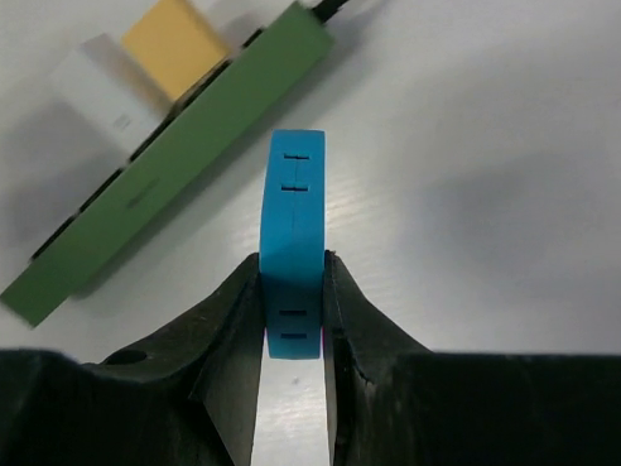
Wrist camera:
> Depth reading at the point at <504, 302> (metres)?
0.250 meters
> Depth of the point at <4, 275> from the viewer (metres)?
0.359 meters
> What's the depth of the point at <216, 6> in this frame (metres)?
0.302 meters
